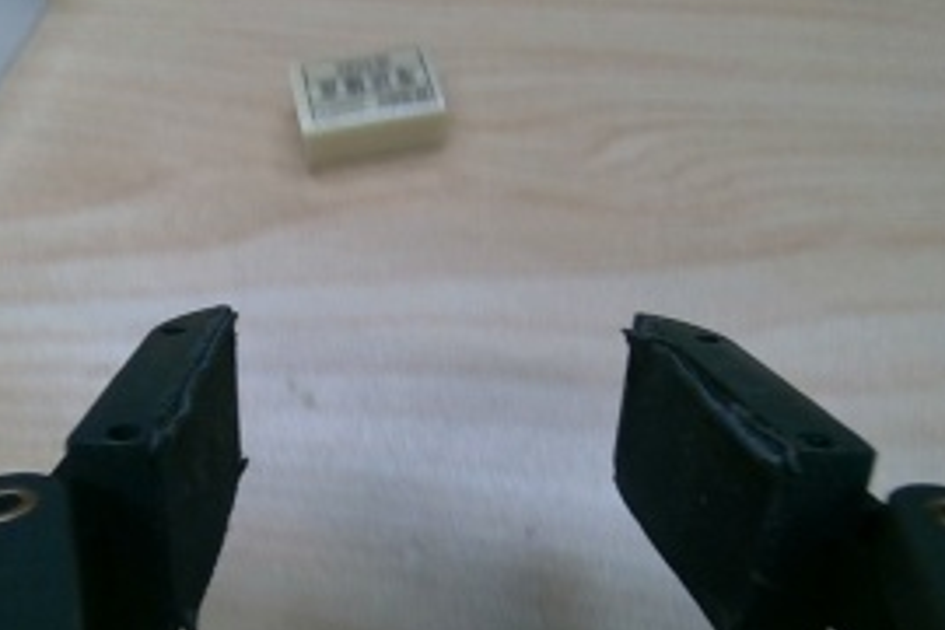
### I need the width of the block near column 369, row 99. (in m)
0.032

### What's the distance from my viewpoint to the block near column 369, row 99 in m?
0.169

